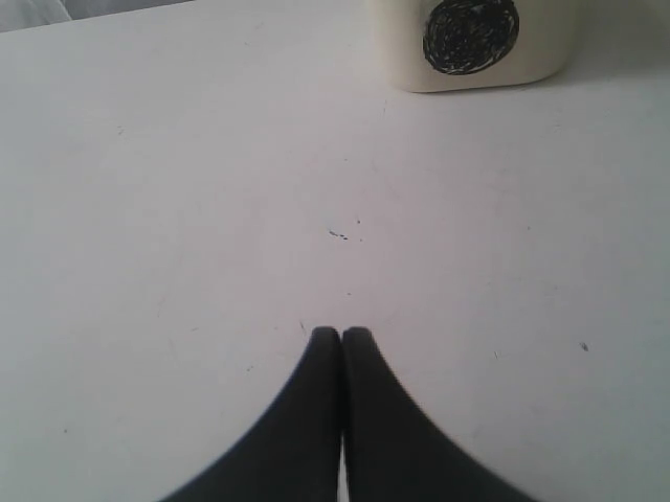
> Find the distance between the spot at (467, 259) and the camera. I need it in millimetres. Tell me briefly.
Approximately 318 millimetres.
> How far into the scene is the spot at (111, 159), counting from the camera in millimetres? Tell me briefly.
I'd say 470 millimetres.
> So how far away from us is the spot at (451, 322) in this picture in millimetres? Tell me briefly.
I'd say 286 millimetres.
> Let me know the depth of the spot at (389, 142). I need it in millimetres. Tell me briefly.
I'd say 419 millimetres.
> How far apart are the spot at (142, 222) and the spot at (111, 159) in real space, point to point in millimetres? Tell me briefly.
Close to 108 millimetres.
